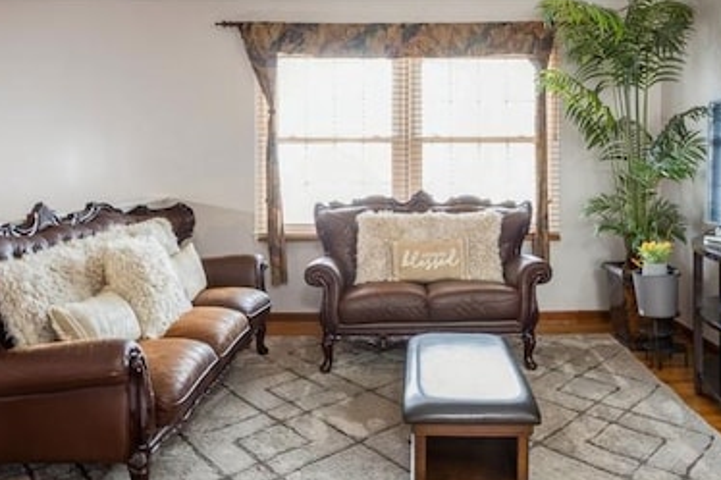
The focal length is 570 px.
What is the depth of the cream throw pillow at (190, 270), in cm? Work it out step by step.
Endpoints: (181, 246), (200, 293)
Physical span ≈ 31.4 cm
Span in pixels = sqrt((200 - 181)^2 + (293 - 246)^2) = 51 px
Depth = focal length * physical span / span in pixels = 570 * 31.4 / 51 = 350.9 cm
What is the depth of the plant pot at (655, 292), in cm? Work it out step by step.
Endpoints: (655, 273), (655, 319)
Physical span ≈ 29.0 cm
Span in pixels = 319 - 273 = 46 px
Depth = focal length * physical span / span in pixels = 570 * 29.0 / 46 = 359.3 cm
